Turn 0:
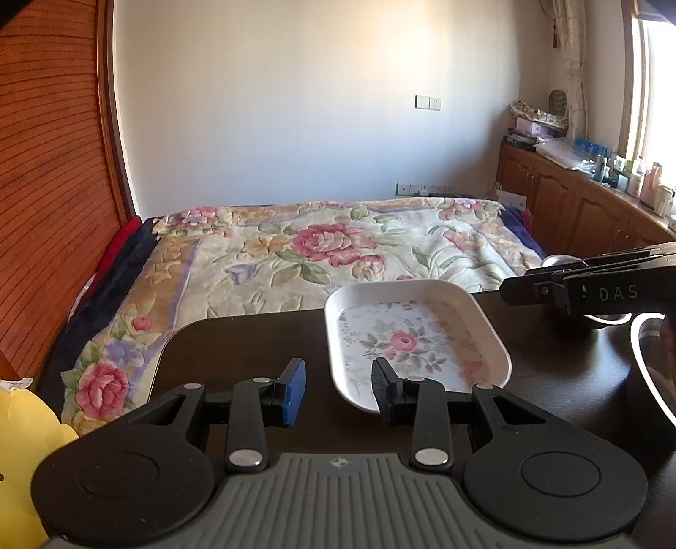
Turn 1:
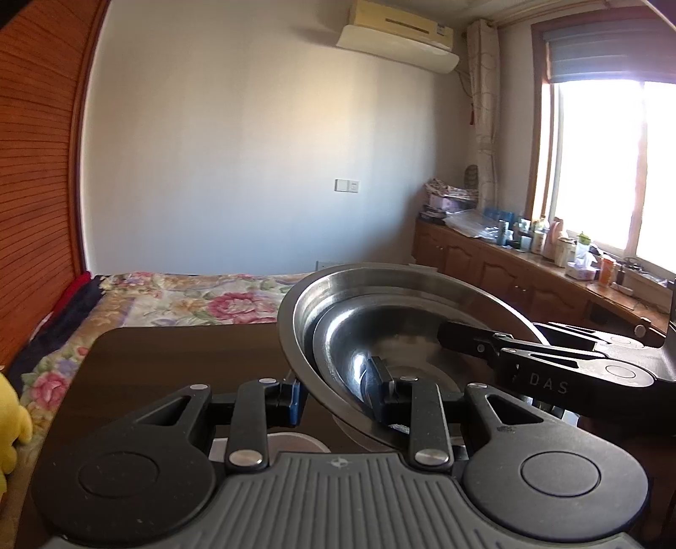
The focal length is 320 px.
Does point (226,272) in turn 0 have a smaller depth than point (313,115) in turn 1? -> yep
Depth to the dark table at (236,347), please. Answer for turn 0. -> roughly 267 mm
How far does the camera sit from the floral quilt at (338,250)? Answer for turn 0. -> roughly 934 mm
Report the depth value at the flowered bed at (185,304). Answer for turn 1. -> roughly 1100 mm
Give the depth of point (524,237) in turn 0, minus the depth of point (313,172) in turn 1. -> -930 mm
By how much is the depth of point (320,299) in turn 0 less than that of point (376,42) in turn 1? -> 826 mm
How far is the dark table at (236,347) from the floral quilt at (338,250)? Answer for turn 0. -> roughly 696 mm
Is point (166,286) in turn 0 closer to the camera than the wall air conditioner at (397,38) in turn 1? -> yep
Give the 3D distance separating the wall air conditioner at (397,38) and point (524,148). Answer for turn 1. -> roughly 1100 mm
